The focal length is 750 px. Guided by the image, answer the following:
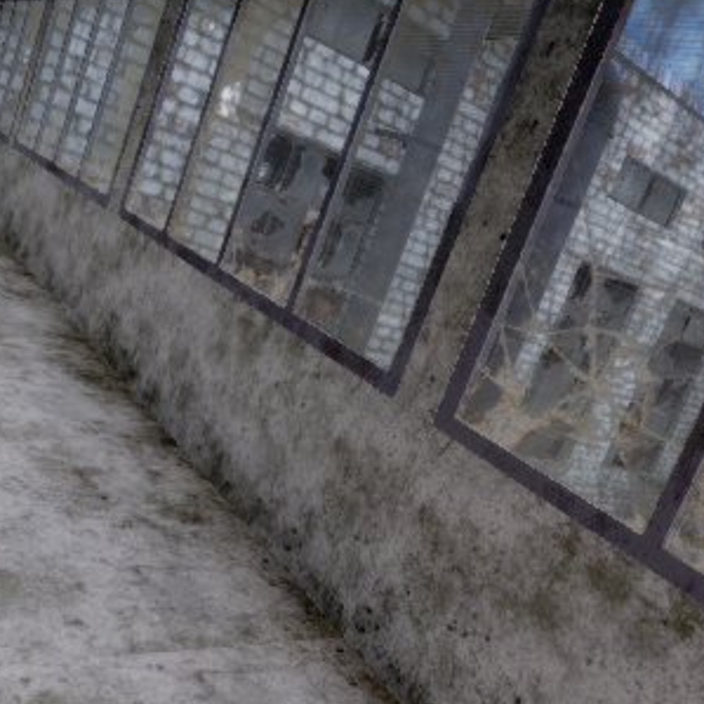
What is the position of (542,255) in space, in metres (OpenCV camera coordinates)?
(3.81, -1.95, 15.34)

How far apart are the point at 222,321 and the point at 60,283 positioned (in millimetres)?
2466

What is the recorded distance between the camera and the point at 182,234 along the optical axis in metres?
12.0

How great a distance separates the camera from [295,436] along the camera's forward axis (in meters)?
2.97

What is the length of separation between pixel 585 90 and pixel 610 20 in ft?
0.68

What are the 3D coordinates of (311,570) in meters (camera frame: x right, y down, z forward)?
(-0.15, 0.80, 2.76)

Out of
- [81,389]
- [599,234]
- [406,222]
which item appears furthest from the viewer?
[599,234]

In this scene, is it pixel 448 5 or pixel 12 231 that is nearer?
pixel 12 231

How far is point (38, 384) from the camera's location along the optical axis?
375 centimetres

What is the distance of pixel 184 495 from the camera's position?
317cm

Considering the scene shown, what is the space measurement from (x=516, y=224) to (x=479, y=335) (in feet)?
1.17

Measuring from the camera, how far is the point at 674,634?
1757 millimetres

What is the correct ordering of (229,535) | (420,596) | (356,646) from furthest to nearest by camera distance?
(229,535)
(356,646)
(420,596)

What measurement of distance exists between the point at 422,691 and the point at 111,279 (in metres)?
3.33

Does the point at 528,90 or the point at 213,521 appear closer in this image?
the point at 528,90

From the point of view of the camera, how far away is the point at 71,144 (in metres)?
10.6

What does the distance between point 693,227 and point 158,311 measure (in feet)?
62.3

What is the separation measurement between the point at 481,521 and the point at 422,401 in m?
0.45

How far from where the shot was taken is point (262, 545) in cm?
300

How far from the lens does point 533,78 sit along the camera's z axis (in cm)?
236

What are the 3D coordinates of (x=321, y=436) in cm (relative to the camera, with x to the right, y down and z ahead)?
(-12, 32, 285)

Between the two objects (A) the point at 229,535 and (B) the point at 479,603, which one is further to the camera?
(A) the point at 229,535

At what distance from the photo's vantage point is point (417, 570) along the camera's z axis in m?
2.37
